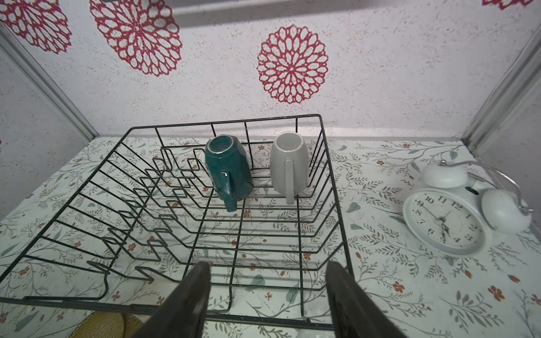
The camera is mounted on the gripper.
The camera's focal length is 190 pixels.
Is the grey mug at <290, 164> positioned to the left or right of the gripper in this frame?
right
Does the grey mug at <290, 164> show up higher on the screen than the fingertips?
yes
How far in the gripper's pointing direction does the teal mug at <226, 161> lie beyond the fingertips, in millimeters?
239 mm
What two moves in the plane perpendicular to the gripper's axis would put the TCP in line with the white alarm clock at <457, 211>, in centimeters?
right by 26 cm, down by 8 cm
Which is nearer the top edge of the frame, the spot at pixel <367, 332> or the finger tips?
the finger tips
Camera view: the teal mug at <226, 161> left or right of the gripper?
left
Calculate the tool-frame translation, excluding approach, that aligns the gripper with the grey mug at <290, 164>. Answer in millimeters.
right by 36 mm, down by 57 mm
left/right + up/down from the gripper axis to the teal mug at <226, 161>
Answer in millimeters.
left by 76 mm, down by 55 mm
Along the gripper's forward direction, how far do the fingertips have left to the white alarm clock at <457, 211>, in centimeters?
15 cm
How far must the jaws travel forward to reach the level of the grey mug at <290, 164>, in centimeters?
23 cm
